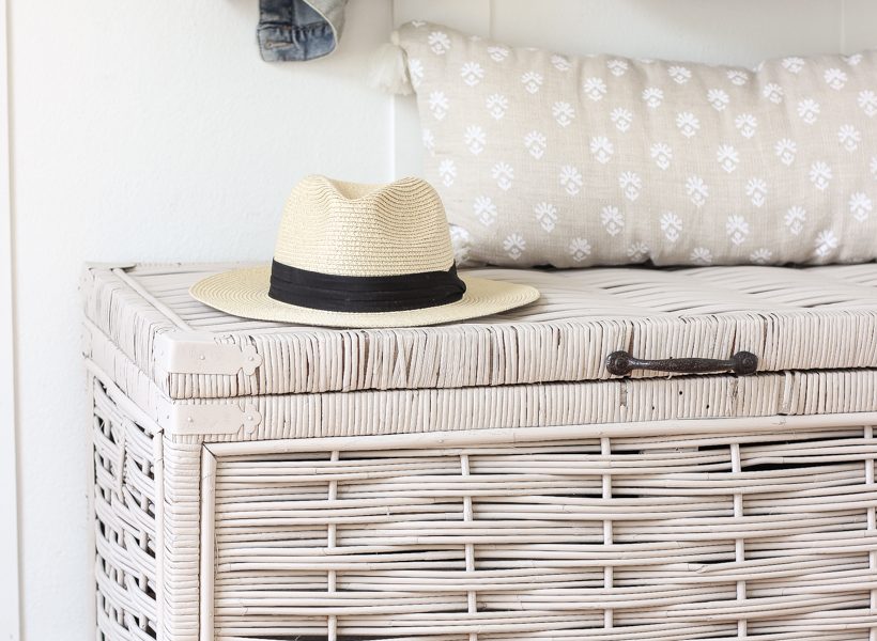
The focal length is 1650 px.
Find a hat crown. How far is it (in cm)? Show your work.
Position in the image: (364, 229)
Opposite edges: (280, 227), (447, 231)
Span in the image = sqrt((447 - 280)^2 + (231 - 227)^2) = 167 px
Actual span: about 15.3 cm
Distance from the camera = focal length * actual span / span in the image = 1650 * 15.3 / 167 = 151.2 cm
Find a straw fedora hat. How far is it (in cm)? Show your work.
Position in the image: (360, 263)
Opposite edges: (194, 285), (534, 288)
Span in the image = sqrt((534 - 194)^2 + (288 - 285)^2) = 340 px
Actual span: about 31.3 cm
Distance from the camera = focal length * actual span / span in the image = 1650 * 31.3 / 340 = 151.9 cm
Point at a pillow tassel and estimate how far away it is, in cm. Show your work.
Position in the image: (390, 68)
Opposite edges: (393, 32), (394, 93)
Span in the image = sqrt((394 - 393)^2 + (93 - 32)^2) = 61 px
Actual span: about 6.9 cm
Distance from the camera = focal length * actual span / span in the image = 1650 * 6.9 / 61 = 186.6 cm
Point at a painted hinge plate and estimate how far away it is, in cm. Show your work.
Position in the image: (203, 355)
Opposite edges: (153, 348), (261, 361)
Span in the image = sqrt((261 - 153)^2 + (361 - 348)^2) = 109 px
Actual span: about 9.2 cm
Distance from the camera = focal length * actual span / span in the image = 1650 * 9.2 / 109 = 139.3 cm
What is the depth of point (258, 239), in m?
1.911
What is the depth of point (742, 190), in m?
1.839
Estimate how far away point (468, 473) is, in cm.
148.2
